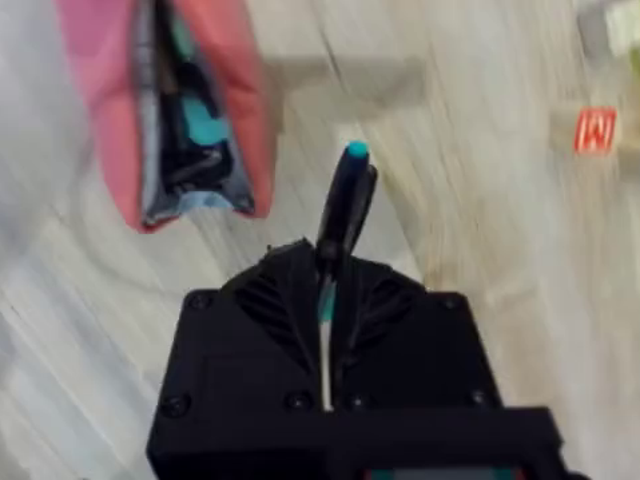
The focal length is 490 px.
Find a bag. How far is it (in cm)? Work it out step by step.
Position in the image: (162, 52)
Endpoints: (89, 117), (261, 93)
Size in pixels = sqrt((261 - 89)^2 + (117 - 93)^2) = 174 px
Real size: about 8.7 cm
Distance from the camera = focal length * real size / size in pixels = 490 * 8.7 / 174 = 24.5 cm
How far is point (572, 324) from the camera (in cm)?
43.5
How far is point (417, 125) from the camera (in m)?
0.349
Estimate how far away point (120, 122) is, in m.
0.236
